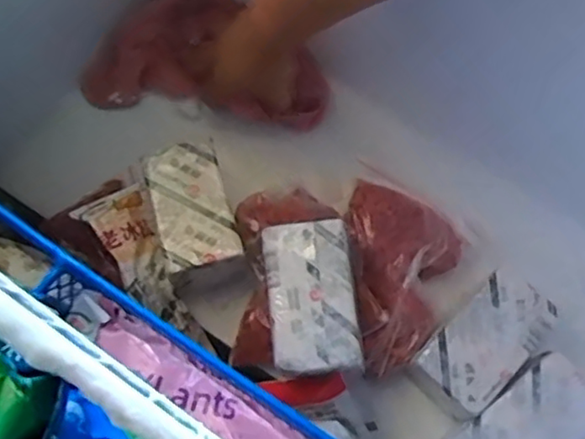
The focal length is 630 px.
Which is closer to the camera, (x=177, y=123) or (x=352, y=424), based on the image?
(x=352, y=424)

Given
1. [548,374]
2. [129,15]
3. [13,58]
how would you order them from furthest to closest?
[129,15] → [13,58] → [548,374]

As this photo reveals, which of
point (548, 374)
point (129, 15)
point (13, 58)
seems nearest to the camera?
point (548, 374)

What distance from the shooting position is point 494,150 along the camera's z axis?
0.62 meters

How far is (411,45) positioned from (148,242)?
0.31m

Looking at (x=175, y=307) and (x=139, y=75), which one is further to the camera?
(x=139, y=75)

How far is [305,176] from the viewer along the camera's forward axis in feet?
2.03

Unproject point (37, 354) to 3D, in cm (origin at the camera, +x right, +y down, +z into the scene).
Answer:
(-5.2, 2.7, 12.9)

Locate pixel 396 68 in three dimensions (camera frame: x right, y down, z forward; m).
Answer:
(0.100, -0.145, 0.598)

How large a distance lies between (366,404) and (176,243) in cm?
21.4

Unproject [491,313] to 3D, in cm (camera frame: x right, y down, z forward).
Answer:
(16.5, 7.8, 51.5)

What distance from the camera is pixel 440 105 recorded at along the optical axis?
612 mm

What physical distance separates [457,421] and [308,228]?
0.22 meters

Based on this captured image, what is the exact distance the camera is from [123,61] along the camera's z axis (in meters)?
0.66

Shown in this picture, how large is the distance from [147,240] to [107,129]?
0.15 metres

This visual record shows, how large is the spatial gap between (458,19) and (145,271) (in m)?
0.37

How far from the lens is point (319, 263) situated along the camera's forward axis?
19.65 inches

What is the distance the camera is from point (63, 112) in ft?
2.09

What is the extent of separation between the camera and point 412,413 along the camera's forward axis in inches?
21.44

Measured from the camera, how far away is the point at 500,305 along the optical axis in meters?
0.52

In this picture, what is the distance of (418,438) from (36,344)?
1.555 feet

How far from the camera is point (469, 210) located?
0.62 metres

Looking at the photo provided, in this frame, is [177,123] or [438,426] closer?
[438,426]
